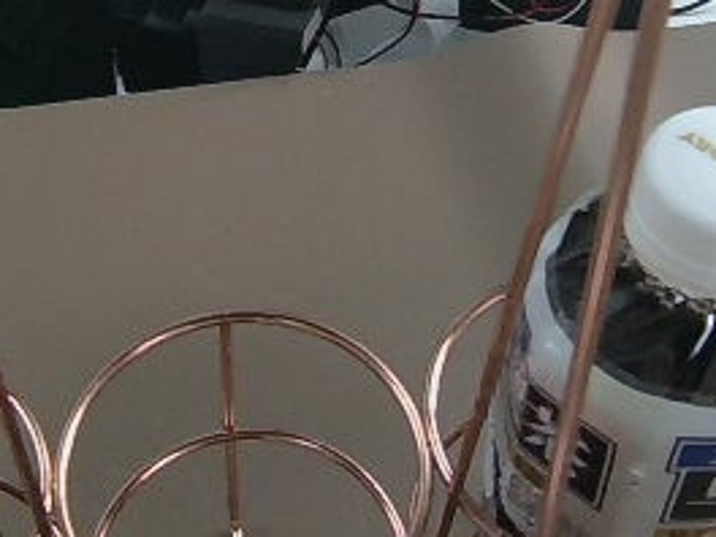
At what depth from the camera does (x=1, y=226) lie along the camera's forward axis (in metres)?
0.481

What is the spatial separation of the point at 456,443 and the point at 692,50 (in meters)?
0.236

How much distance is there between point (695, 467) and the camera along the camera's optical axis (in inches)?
11.10

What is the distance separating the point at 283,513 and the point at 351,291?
9.3cm

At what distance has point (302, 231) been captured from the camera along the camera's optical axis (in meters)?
0.487

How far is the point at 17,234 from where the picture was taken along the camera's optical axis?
0.479 m

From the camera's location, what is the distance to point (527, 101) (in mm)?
537

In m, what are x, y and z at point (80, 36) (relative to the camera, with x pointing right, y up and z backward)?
(-0.132, 0.110, -0.586)

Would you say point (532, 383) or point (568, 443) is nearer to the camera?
point (568, 443)

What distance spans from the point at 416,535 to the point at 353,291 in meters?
0.139

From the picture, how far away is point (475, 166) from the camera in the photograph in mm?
513

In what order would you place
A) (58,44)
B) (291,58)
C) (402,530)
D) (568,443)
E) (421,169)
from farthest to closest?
1. (58,44)
2. (291,58)
3. (421,169)
4. (402,530)
5. (568,443)

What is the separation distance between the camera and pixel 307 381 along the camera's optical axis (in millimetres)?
445

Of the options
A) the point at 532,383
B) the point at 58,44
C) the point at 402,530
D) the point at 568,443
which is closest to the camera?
the point at 568,443

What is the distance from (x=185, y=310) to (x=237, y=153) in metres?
0.080

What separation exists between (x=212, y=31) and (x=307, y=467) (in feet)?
0.699

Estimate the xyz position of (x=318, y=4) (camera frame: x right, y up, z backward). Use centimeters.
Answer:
(-1.7, 11.6, -54.8)

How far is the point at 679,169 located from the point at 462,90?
0.294 metres

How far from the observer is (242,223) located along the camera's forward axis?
1.602ft

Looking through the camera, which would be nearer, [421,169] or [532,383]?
[532,383]

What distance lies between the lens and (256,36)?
0.542 metres

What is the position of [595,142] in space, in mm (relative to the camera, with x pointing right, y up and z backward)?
(97, 52, -524)
